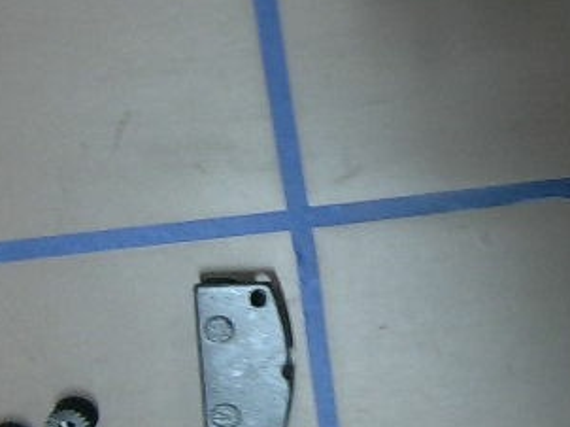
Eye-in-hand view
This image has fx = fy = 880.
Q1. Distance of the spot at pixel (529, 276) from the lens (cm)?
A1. 39

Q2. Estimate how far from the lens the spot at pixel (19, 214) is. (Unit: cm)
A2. 41

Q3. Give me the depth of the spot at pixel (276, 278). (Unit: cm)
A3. 41

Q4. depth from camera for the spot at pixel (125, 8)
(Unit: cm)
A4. 38

